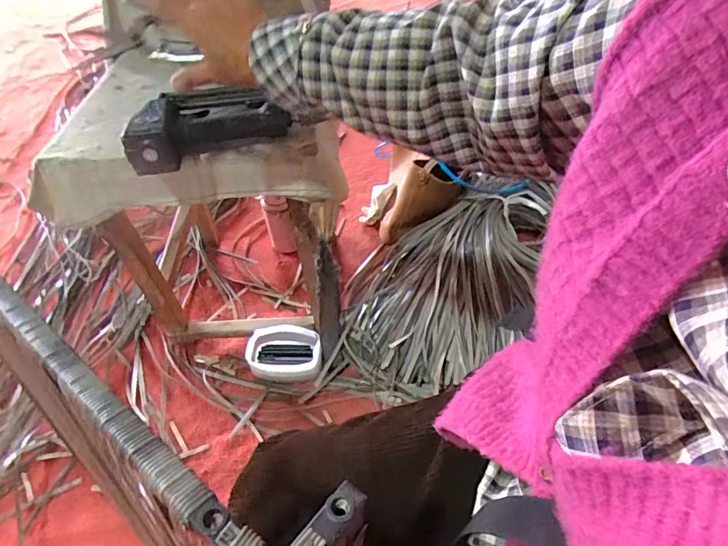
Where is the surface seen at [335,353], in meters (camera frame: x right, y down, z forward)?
(-0.057, 0.163, 0.901)

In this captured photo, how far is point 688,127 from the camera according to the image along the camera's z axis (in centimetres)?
17.7

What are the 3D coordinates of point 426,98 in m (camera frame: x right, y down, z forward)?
(0.047, -0.132, 0.338)

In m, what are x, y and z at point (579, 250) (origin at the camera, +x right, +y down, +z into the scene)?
(0.101, -0.011, 0.209)

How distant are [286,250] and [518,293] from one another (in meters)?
0.584

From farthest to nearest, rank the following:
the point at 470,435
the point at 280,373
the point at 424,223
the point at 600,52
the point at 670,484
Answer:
the point at 424,223 > the point at 280,373 > the point at 470,435 > the point at 600,52 > the point at 670,484

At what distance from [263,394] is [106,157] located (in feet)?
1.684

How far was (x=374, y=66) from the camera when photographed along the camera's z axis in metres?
0.346

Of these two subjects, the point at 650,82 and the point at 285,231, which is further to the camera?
the point at 285,231

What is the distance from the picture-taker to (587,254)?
0.204 metres

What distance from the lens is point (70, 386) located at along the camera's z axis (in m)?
0.236

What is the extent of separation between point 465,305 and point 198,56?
2.193ft

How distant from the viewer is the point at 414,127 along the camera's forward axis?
1.176 ft

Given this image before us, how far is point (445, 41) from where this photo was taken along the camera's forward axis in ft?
1.026

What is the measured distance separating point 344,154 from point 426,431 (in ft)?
3.343

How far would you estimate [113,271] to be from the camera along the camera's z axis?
1.090 meters

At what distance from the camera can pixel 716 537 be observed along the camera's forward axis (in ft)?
0.419

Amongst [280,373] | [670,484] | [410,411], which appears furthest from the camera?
[280,373]

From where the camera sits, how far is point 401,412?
423mm

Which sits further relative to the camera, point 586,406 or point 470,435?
point 470,435

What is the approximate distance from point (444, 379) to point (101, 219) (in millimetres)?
644

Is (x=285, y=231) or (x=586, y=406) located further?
(x=285, y=231)

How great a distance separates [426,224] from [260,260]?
17.07 inches
